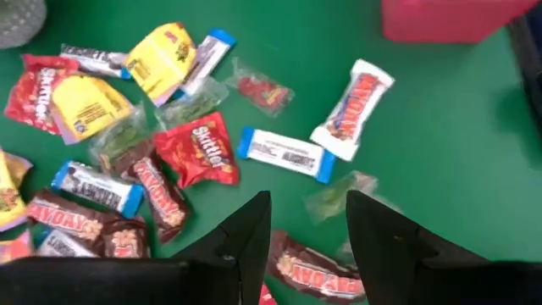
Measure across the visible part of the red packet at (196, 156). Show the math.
Actual size ≈ 6.0 cm
Opposite edges: (169, 165), (229, 147)
Apparent size = sqrt((229 - 169)^2 + (165 - 147)^2) = 63 px
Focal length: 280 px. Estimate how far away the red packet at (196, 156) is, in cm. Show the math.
Distance = focal length * actual size / apparent size = 280 * 6.0 / 63 = 26.7 cm
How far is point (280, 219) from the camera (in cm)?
26.1
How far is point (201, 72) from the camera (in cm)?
29.6
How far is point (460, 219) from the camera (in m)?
0.254
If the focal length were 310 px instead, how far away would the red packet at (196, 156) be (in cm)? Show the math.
Distance = focal length * actual size / apparent size = 310 * 6.0 / 63 = 29.5 cm
